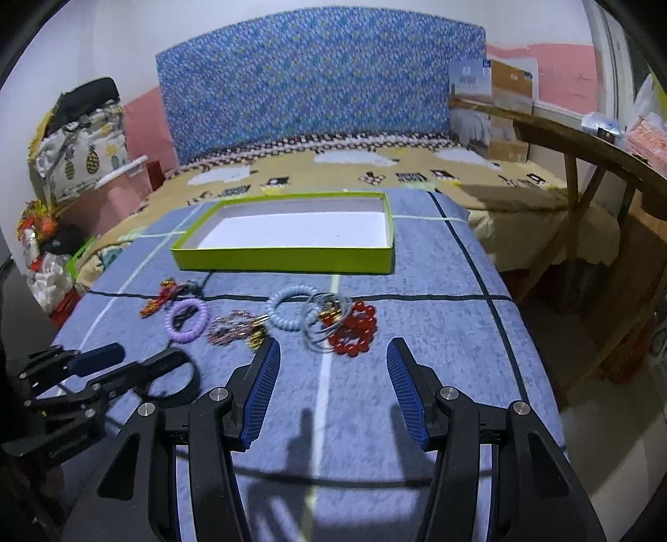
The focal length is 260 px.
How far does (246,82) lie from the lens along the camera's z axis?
3.397 feet

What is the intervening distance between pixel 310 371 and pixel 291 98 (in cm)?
141.9

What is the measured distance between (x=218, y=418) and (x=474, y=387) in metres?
0.17

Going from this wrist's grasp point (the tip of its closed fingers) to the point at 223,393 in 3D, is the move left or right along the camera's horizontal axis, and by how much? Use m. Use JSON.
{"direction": "left", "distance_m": 0.037}

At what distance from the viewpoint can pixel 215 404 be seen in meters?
0.07

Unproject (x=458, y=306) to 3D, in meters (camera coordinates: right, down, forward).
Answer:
(0.119, 0.025, 0.220)

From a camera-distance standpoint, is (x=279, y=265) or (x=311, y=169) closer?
(x=279, y=265)

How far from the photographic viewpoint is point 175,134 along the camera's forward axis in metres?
1.17

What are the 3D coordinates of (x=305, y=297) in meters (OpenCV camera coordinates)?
(-0.025, 0.017, 0.246)

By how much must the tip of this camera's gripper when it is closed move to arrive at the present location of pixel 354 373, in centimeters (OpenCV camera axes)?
(1.5, 3.2, 5.1)

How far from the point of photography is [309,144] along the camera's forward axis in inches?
46.75

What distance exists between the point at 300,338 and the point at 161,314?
16.6 cm

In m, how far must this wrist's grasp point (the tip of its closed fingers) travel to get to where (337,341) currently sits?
0.07

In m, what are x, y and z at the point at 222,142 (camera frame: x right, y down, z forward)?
(-0.641, -0.802, 1.251)

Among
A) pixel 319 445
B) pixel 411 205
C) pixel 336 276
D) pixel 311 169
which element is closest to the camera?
pixel 319 445

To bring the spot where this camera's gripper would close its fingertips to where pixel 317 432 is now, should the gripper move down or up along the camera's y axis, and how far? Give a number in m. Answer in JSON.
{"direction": "down", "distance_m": 0.063}

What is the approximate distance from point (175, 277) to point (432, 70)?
155.2 centimetres

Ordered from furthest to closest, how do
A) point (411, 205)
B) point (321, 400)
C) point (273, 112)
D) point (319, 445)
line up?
1. point (273, 112)
2. point (411, 205)
3. point (321, 400)
4. point (319, 445)

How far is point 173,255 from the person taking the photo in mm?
290

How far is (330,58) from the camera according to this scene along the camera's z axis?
0.98 m

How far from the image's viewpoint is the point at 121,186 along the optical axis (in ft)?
2.58

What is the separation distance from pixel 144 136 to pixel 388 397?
6.062 feet

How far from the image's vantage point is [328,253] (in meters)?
0.26

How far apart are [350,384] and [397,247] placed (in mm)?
183

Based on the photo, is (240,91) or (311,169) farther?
(240,91)

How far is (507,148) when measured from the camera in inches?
35.58
